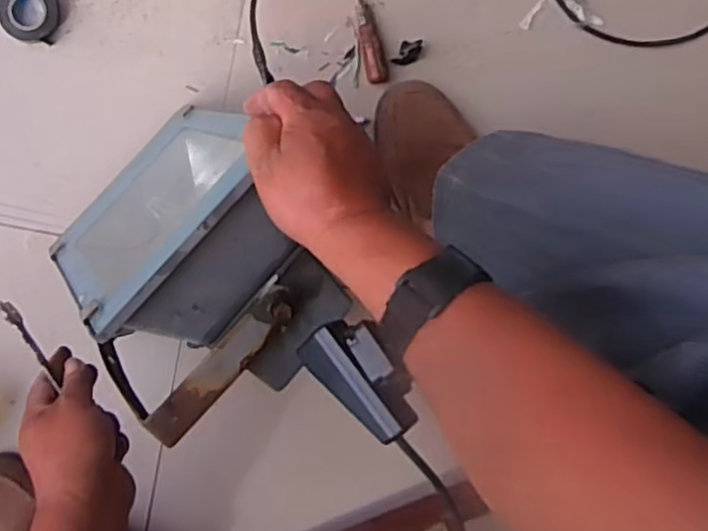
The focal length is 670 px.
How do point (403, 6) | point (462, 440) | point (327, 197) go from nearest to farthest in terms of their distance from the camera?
point (462, 440)
point (327, 197)
point (403, 6)

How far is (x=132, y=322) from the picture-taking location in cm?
43.2

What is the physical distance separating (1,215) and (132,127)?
0.167m

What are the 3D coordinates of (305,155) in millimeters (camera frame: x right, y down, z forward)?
(-31, -68, 410)

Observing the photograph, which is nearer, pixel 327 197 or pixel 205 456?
pixel 327 197

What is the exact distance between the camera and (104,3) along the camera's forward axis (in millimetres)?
614

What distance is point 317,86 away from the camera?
0.472 metres

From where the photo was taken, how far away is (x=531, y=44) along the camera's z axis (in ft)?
2.370

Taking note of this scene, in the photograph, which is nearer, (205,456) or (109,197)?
(109,197)

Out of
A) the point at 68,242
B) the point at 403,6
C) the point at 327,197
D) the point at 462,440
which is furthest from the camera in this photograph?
the point at 403,6

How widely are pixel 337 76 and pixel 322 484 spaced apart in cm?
43.7

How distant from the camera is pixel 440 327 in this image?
1.186 feet

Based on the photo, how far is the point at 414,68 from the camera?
69.8cm

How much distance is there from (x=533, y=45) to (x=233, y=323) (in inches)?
17.47

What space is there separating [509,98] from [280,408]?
0.400 meters

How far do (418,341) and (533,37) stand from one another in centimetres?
46.7

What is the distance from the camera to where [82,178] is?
2.151 feet

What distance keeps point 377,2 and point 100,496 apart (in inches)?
20.49

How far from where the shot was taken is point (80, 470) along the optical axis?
1.417 ft

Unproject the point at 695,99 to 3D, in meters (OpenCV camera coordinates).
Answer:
(0.344, -0.179, 0.783)

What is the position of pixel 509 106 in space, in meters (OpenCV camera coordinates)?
(0.154, -0.167, 0.732)

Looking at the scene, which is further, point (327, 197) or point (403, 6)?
point (403, 6)

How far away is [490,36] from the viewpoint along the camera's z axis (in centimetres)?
71.0
